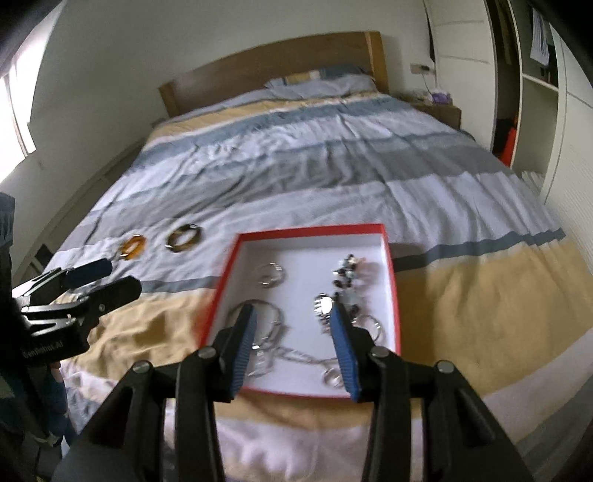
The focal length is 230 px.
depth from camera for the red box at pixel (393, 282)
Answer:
The camera is 21.6 centimetres from the red box at pixel (393, 282).
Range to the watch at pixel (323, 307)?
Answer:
The watch at pixel (323, 307) sits about 25.3 centimetres away.
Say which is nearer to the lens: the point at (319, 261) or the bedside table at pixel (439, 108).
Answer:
The point at (319, 261) is nearer the lens.
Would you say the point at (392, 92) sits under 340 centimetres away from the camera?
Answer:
yes
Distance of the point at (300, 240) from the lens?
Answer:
The point at (300, 240) sits about 31.4 centimetres away.
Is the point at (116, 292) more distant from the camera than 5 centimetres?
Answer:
yes
